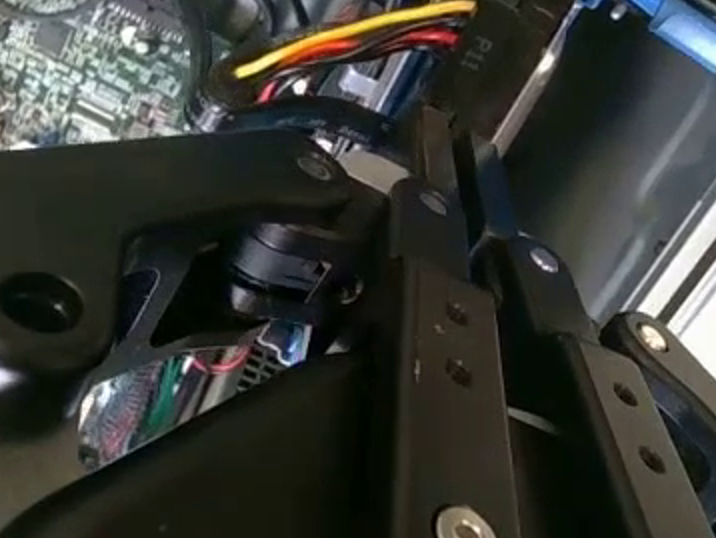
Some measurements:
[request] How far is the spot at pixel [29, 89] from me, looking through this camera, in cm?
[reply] Roughly 30.1 cm.
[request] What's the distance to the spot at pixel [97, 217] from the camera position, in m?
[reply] Roughly 0.082 m.
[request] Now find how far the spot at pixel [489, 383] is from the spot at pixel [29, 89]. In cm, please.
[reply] Roughly 26.9 cm.
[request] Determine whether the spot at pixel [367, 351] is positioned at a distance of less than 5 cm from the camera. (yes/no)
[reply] No.
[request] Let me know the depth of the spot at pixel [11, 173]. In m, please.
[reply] Roughly 0.082 m.
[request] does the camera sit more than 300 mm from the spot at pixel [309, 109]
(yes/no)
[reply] No.
